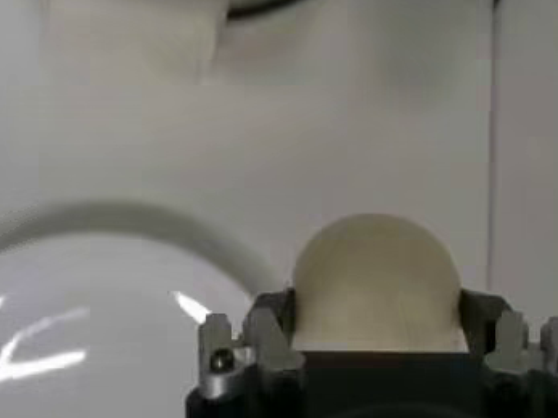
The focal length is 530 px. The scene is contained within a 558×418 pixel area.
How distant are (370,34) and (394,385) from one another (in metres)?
0.399

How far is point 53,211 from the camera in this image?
0.441 m

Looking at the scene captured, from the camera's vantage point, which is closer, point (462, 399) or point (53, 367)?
point (462, 399)

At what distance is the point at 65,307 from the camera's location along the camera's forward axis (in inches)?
17.29

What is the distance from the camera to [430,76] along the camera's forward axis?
49.1 cm

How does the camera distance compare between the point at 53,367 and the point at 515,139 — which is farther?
the point at 515,139

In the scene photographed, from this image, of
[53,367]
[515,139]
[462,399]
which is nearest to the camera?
[462,399]

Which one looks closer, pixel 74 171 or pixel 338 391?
pixel 338 391

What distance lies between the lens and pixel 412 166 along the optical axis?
48.7cm

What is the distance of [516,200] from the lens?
0.500 meters

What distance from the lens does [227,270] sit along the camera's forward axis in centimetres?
46.0

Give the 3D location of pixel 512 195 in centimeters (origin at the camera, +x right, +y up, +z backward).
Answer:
(23.3, 1.3, -50.0)

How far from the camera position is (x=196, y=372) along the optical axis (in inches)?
17.90

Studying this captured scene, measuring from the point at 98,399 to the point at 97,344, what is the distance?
4.2 cm

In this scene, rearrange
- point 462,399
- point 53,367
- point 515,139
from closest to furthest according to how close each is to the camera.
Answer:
point 462,399 → point 53,367 → point 515,139

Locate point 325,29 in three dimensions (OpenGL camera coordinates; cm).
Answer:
(4.3, 16.5, -47.6)

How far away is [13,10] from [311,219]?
293 mm

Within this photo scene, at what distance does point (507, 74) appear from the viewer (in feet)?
1.649

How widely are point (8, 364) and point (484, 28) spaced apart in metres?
0.510

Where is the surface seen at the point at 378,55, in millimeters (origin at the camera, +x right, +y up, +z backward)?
(94, 145, -483)

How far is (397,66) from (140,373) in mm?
349

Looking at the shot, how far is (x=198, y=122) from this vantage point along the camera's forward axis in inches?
18.07

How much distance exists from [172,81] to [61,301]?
0.642ft
